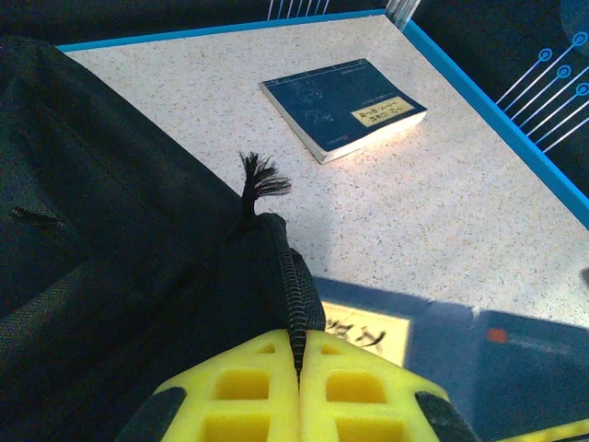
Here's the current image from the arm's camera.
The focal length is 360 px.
depth of the spot at pixel (55, 374)
Give it in centimetres. -> 19.4 centimeters
am i right that the spot at pixel (282, 107) is further from camera than the spot at pixel (318, 329) -> yes
At what distance from the camera does the spot at pixel (166, 31) appear? Give it in centimetres. -> 46.4 centimeters
